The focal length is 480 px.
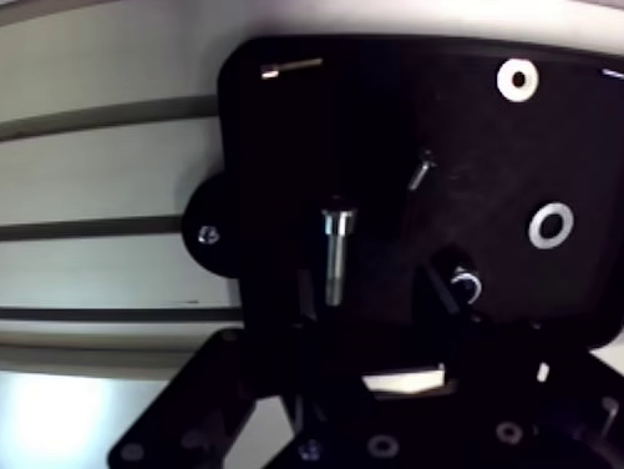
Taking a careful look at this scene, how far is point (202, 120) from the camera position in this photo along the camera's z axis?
0.577 feet

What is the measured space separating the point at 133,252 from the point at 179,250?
22 millimetres

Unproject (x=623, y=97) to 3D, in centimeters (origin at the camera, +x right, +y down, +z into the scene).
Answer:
(13.7, -5.9, 17.0)

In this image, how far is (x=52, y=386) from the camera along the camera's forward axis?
0.757ft

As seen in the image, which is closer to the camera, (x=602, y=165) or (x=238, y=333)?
(x=238, y=333)

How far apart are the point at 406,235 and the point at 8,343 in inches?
8.91

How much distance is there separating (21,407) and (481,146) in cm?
28.9

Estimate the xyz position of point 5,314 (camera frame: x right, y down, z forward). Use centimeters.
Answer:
(-16.8, 4.4, 22.2)

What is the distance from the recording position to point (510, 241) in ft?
0.668

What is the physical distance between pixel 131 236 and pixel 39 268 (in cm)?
5.6

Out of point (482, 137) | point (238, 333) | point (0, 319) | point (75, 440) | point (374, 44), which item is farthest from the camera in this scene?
point (75, 440)

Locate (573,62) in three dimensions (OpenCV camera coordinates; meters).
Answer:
(0.105, -0.068, 0.161)

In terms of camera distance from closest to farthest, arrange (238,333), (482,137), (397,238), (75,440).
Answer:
(238,333) < (482,137) < (397,238) < (75,440)

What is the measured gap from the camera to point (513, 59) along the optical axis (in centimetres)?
15.9

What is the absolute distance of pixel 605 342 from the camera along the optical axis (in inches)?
8.75

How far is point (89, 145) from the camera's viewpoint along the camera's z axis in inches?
7.00

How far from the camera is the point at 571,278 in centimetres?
21.7

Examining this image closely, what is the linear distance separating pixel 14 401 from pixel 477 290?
26.8cm

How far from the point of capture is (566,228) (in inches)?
7.83

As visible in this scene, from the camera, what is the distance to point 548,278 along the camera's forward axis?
8.50 inches

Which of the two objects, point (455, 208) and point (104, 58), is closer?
point (104, 58)

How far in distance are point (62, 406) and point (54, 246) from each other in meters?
0.106

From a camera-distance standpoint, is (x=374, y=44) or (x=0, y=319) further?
(x=0, y=319)
